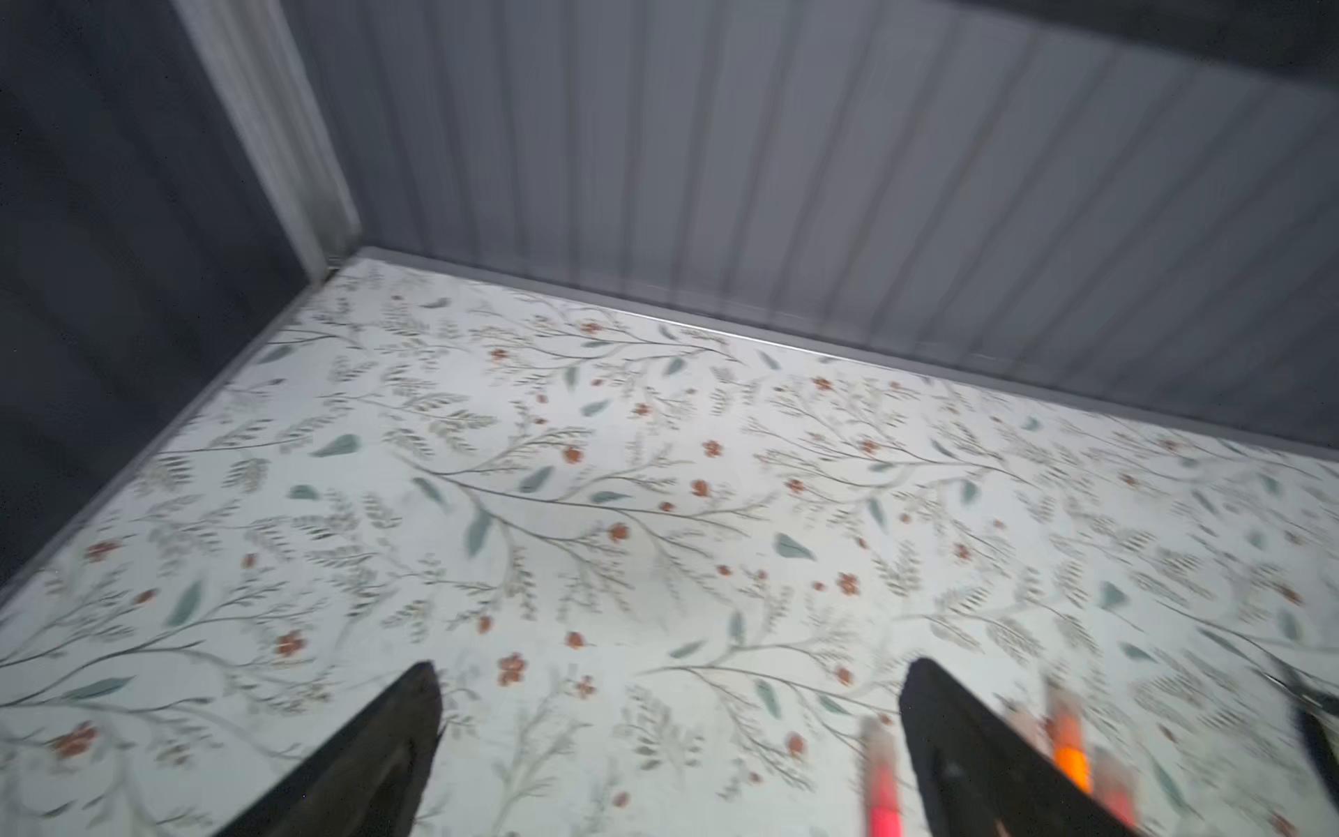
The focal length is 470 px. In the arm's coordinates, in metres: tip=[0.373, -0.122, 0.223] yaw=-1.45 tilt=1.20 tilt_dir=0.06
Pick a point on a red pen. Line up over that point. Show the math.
Red pen: at (881, 748)
Going straight down, the gripper lands at: (614, 801)
Error right in the picture ≈ 0.159 m
Error up in the picture ≈ 0.023 m
Picture right, in the arm's axes = (cos(yaw), sin(yaw)) = (cos(-1.45), sin(-1.45)) = (0.121, -0.993)
Picture up, in the arm's axes = (-sin(yaw), cos(yaw)) = (0.993, 0.121)
Move = error right · picture right + error up · picture up = 0.159 · (0.121, -0.993) + 0.023 · (0.993, 0.121) = (0.042, -0.155) m
New position = tip + move = (0.373, -0.122) + (0.042, -0.155) = (0.415, -0.277) m
Distance to move = √(0.042² + (-0.155)²) = 0.161 m
Lined up before the move (within 0.02 m)? 0.161 ≥ 0.02, so no
